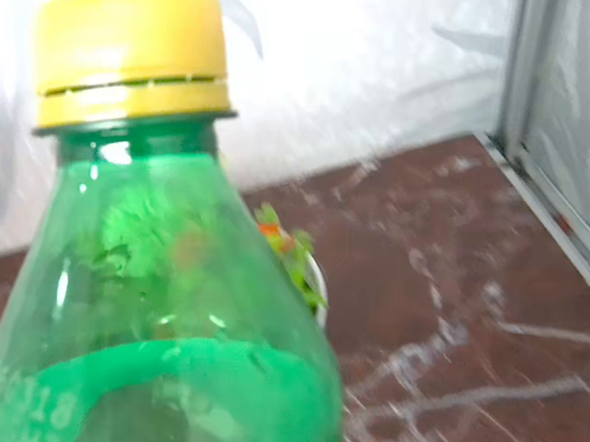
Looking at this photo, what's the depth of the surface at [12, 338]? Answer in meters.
0.068 m or so.
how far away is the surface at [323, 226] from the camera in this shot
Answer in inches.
Close to 21.6 in.
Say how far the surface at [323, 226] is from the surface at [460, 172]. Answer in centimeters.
Close to 14.1 cm.
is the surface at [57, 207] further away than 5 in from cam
no
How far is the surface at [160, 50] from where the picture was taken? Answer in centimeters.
Approximately 7.1 cm.
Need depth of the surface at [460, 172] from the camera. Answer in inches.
Its depth is about 22.8 in.
